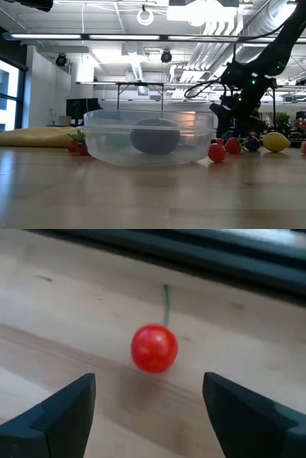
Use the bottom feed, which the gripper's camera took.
The physical width of the red cherry at column 154, row 347 comes out to 0.9 inches.
